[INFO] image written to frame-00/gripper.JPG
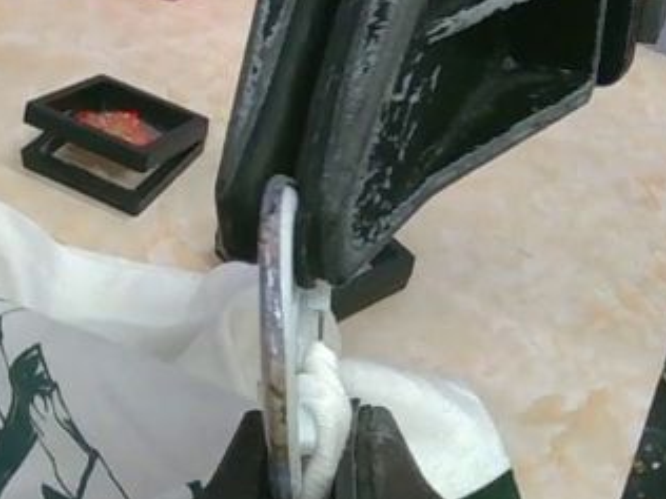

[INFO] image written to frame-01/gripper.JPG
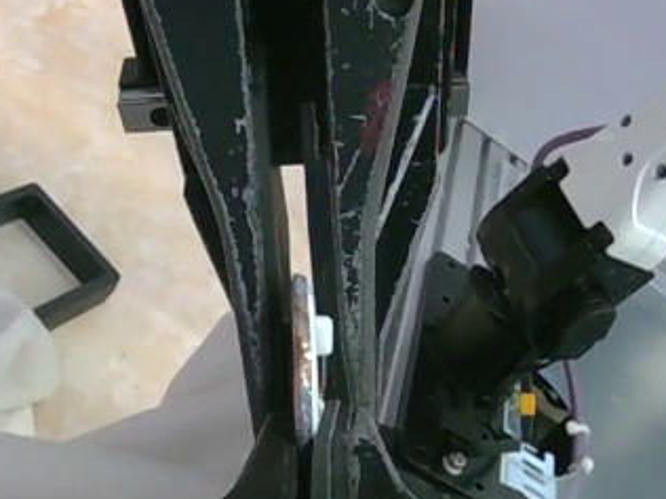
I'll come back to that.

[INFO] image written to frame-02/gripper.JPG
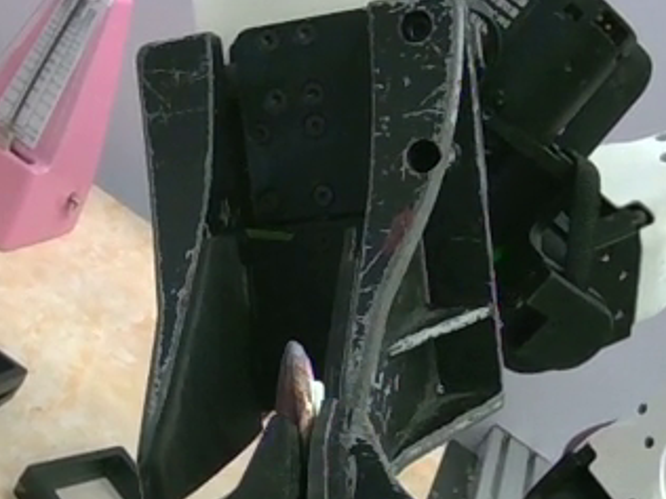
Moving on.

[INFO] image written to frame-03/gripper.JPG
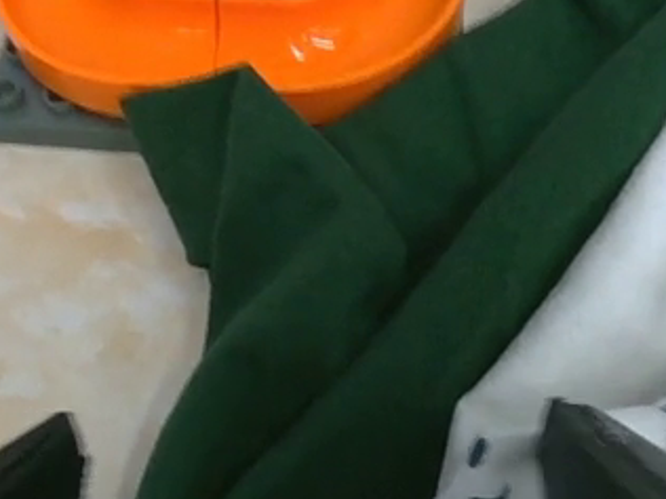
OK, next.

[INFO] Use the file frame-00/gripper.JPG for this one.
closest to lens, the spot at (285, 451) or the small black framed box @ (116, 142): the spot at (285, 451)
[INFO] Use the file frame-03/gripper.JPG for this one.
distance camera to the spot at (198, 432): 181 millimetres
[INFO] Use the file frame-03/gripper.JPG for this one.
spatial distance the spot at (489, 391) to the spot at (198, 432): 59 millimetres
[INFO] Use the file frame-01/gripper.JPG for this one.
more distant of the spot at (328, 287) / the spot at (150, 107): the spot at (150, 107)
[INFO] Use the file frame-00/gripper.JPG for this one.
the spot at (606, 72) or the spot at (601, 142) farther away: the spot at (601, 142)
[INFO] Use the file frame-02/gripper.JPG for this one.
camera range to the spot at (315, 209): 234 millimetres
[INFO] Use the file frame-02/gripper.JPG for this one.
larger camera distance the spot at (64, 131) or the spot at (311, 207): the spot at (64, 131)
